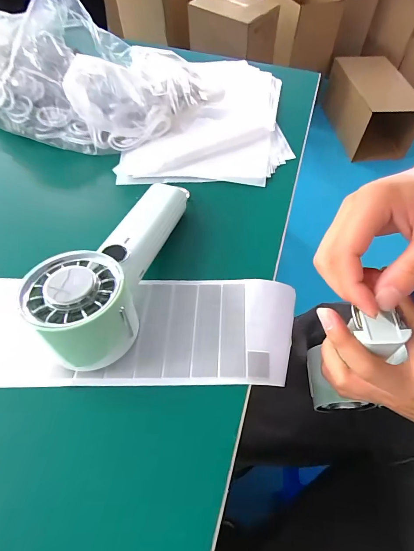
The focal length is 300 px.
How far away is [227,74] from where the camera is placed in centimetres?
45.3

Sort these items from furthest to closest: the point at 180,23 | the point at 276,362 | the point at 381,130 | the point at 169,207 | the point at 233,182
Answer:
the point at 180,23
the point at 381,130
the point at 233,182
the point at 169,207
the point at 276,362

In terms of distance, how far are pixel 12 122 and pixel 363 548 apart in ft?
1.91

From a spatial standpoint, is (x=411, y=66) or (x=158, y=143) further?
(x=411, y=66)

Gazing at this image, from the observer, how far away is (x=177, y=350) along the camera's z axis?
250 mm

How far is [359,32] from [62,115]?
189.6 cm

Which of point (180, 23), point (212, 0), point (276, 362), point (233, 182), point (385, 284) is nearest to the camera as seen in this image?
point (385, 284)

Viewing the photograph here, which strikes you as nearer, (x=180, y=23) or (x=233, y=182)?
(x=233, y=182)

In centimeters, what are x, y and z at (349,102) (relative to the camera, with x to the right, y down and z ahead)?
(62.5, -75.7, 121.9)

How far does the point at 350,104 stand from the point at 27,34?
50.93 inches

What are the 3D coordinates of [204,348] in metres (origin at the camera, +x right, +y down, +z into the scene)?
(0.000, 0.057, 0.248)

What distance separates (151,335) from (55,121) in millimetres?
277

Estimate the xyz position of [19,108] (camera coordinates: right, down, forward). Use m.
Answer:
(-0.203, -0.187, 0.357)

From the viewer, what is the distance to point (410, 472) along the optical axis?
294 mm

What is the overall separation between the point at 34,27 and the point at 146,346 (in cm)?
37.6

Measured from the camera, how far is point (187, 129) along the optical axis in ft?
1.25

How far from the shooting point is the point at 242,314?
0.26 meters

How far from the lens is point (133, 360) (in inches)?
9.72

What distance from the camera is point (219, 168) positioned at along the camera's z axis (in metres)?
0.35

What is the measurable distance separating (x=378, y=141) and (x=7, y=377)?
164.0 centimetres

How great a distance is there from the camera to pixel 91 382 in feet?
0.79

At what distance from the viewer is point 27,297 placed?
0.693 feet
